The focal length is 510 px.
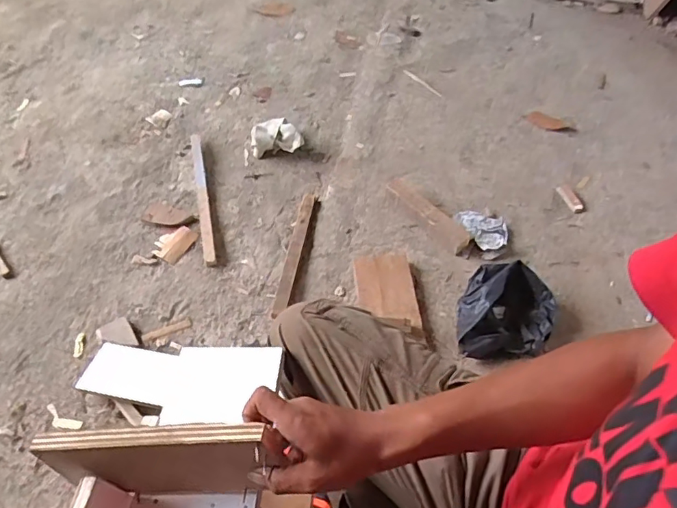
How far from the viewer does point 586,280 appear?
1109 mm

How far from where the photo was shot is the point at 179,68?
160.2 centimetres

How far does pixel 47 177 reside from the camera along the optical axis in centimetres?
129.1

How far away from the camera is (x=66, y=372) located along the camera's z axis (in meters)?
0.98

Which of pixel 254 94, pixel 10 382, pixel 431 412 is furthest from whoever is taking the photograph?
pixel 254 94

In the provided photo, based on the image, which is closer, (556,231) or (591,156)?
(556,231)

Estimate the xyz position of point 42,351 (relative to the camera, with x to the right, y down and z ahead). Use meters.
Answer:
(-0.589, 0.194, 1.007)

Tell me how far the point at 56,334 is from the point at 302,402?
79.4 cm

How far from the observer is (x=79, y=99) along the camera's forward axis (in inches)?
59.38

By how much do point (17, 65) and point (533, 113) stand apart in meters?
1.60

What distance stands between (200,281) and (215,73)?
0.79 metres

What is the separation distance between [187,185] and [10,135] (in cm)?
54.9

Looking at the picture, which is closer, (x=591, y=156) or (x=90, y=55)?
(x=591, y=156)

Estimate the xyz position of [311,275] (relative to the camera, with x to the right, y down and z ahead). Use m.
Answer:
(-0.060, 0.047, 1.105)

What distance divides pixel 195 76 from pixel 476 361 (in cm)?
120.7

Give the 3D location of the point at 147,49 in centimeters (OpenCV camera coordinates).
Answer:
(-63.6, -68.0, 168.3)

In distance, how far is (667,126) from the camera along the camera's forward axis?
56.85 inches

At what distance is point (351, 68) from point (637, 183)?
0.90 meters

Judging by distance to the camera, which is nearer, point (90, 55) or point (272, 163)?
point (272, 163)

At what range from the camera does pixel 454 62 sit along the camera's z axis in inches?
63.85

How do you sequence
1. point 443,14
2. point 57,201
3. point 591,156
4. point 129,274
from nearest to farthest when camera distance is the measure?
point 129,274 < point 57,201 < point 591,156 < point 443,14

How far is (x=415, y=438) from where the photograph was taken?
441 millimetres

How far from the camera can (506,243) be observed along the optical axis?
116.0cm
